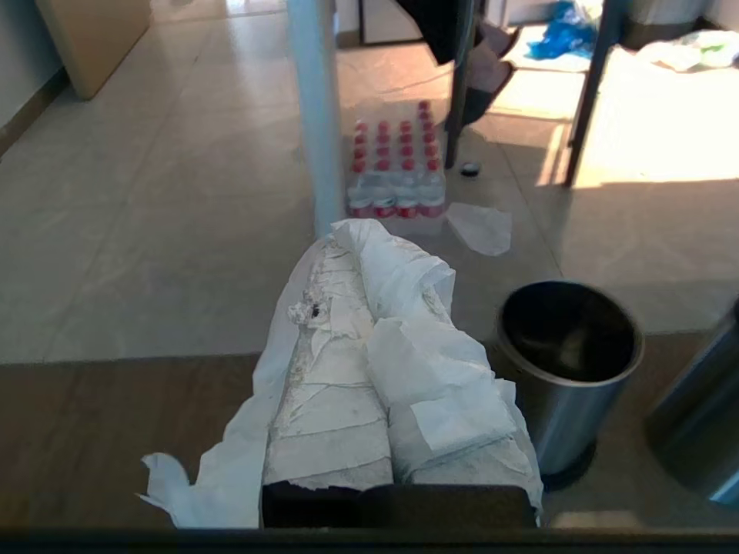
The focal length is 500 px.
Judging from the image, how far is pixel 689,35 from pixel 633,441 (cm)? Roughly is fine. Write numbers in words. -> One hundred seventy-nine centimetres
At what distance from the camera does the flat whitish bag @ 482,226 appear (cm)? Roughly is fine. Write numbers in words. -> One hundred thirty-six centimetres
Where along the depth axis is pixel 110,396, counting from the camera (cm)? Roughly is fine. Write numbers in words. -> One hundred centimetres
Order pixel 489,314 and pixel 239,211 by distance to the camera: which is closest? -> Pixel 489,314
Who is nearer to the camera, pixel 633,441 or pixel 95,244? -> Pixel 633,441
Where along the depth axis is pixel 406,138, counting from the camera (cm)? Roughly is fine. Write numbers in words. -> One hundred thirty-two centimetres
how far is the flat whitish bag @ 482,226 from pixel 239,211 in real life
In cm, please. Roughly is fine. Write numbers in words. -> Seventy centimetres
